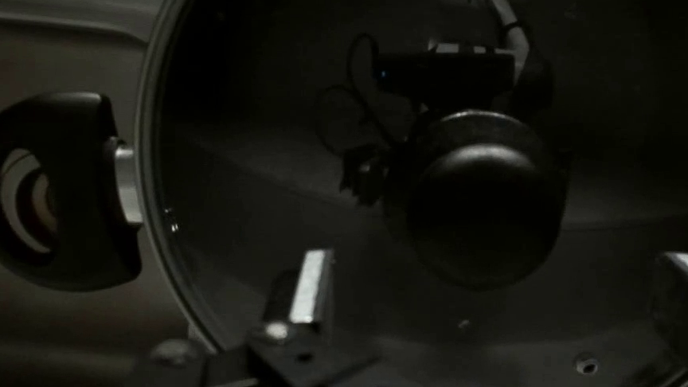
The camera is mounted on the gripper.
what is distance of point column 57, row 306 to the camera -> Estimated at 584 mm.
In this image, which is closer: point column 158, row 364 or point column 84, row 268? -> The closer one is point column 158, row 364.
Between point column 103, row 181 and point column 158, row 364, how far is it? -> Straight line: 148 mm.
